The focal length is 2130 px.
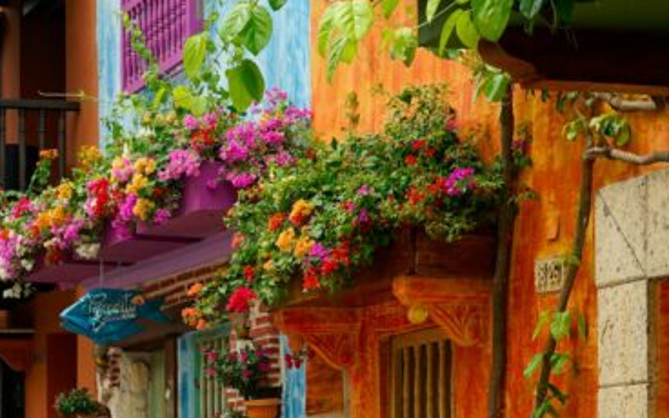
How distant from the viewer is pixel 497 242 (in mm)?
9788

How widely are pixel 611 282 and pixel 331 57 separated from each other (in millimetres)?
2756

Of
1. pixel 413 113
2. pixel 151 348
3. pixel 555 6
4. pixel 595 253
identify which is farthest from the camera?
pixel 151 348

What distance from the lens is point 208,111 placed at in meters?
11.8

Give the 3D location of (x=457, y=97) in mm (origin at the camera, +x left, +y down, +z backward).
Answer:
(-605, -551, -10514)

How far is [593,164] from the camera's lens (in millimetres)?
8975

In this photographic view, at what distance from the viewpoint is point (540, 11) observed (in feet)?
23.0

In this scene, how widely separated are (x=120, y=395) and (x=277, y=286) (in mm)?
5426

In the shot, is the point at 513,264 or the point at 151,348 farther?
the point at 151,348

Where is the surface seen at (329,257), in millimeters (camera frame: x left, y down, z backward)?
(21, 224, -9915)

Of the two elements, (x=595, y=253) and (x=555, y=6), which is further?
(x=595, y=253)

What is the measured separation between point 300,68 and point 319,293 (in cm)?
252

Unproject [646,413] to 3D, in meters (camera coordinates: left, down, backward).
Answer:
(-1.22, 0.80, -8.29)

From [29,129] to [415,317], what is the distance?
9456mm

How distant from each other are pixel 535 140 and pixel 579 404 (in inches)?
51.3

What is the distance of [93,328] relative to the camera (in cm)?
1462

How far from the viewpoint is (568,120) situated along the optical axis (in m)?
9.24

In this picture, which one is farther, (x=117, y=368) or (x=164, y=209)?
(x=117, y=368)

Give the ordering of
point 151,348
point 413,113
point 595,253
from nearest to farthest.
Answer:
point 595,253
point 413,113
point 151,348

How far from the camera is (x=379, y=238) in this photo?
994 centimetres

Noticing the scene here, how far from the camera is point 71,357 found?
1840cm

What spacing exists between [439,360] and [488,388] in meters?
0.92

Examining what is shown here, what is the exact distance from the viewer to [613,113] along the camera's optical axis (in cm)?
884
